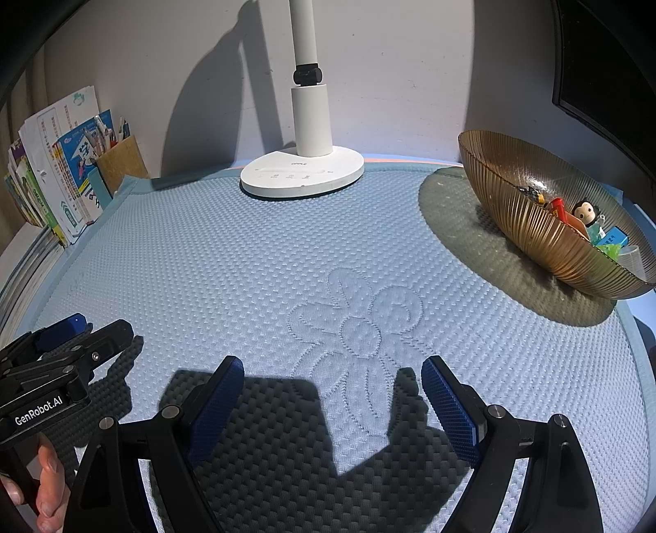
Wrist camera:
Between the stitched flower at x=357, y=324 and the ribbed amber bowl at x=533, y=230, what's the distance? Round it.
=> 0.14 m
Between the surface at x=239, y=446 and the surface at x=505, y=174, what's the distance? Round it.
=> 0.40 m
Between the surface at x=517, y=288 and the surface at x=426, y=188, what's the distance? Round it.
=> 0.15 m
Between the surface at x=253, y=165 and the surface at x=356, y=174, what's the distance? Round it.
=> 0.15 m
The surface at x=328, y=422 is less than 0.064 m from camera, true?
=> nope
